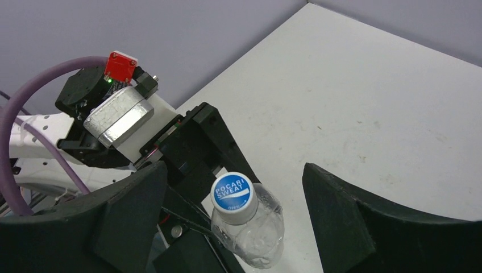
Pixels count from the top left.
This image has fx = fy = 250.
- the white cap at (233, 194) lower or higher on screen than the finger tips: lower
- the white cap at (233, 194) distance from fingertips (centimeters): 2.4
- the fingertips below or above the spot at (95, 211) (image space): above
